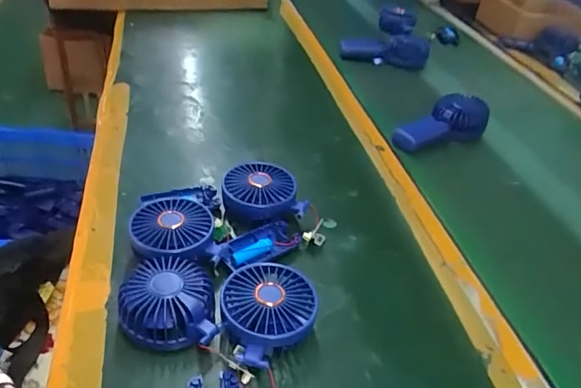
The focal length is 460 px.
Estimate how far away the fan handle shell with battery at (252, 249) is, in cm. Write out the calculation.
Edge pixels: (220, 262), (296, 231)
Physical size ~ 9.0 cm
Apparent size = sqrt((296 - 220)**2 + (262 - 231)**2) = 82 px
Depth = focal length * physical size / apparent size = 460 * 9.0 / 82 = 50.5 cm
